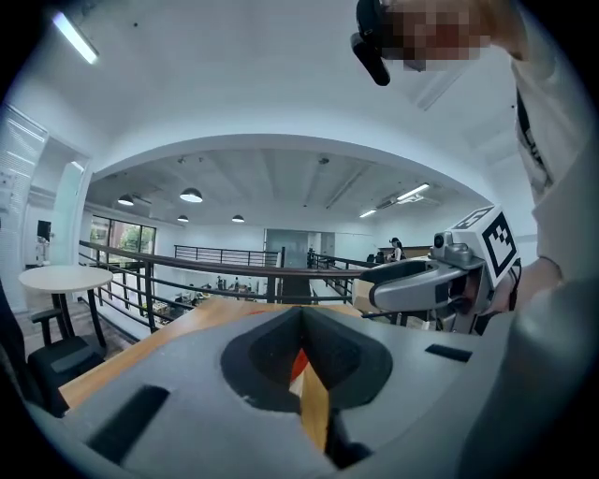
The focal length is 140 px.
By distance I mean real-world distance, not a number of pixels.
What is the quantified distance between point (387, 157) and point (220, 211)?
23.276 feet

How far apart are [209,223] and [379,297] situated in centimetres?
777.9

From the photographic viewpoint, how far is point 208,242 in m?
6.385

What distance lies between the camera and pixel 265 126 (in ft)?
3.550

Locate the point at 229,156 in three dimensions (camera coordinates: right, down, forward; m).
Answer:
(-1.814, -2.153, 3.277)

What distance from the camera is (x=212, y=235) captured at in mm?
6420

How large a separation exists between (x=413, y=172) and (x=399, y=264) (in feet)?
6.384

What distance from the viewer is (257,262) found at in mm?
6603

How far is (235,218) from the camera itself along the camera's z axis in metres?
5.486

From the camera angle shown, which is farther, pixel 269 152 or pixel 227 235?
pixel 227 235

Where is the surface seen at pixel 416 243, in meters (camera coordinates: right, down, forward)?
(4.504, 0.263, 4.388)

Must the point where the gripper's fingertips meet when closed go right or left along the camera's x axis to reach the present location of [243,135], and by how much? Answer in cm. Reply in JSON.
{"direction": "left", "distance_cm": 49.5}

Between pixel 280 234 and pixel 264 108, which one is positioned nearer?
pixel 264 108

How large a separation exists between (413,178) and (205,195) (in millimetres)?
7831

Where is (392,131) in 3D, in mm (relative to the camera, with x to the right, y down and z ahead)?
(1075, -1194, 1193)

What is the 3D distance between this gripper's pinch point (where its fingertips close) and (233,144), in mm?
1579

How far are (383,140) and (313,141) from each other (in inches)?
29.68

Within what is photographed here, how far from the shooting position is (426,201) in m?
3.477

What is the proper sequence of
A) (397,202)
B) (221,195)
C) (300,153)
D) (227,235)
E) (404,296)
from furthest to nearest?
(227,235) → (221,195) → (397,202) → (300,153) → (404,296)

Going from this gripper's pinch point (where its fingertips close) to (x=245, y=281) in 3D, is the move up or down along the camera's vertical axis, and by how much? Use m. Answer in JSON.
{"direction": "down", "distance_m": 2.280}

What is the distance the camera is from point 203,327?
509 mm

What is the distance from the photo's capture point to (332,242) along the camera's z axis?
21.948ft

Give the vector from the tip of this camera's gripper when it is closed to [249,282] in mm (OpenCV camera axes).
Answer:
(-2513, 2317, 6851)

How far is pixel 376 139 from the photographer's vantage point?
1158 mm

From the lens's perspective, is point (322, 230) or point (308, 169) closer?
point (308, 169)

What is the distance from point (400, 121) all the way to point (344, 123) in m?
0.869

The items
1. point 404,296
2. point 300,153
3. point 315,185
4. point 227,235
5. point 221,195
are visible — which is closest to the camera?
point 404,296
